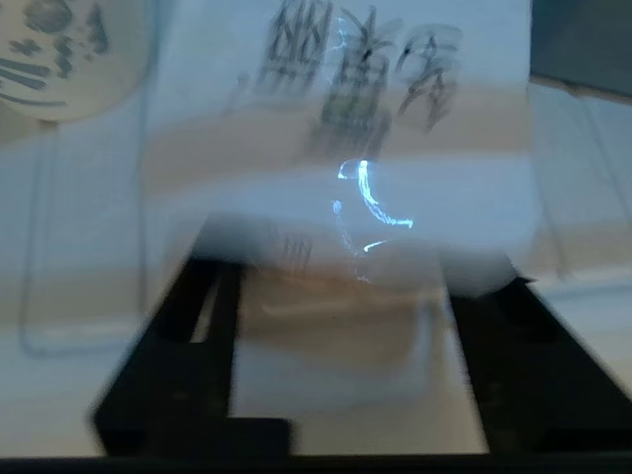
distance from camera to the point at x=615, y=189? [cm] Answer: Close to 14.7 cm.
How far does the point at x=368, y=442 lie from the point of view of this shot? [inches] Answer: Estimated at 4.8 in.
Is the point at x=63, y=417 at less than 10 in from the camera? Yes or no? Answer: yes
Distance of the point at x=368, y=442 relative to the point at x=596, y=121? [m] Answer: Looks like 0.136 m.
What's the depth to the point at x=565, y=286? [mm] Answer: It's about 137 mm away.
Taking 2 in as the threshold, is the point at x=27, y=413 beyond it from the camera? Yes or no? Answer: yes
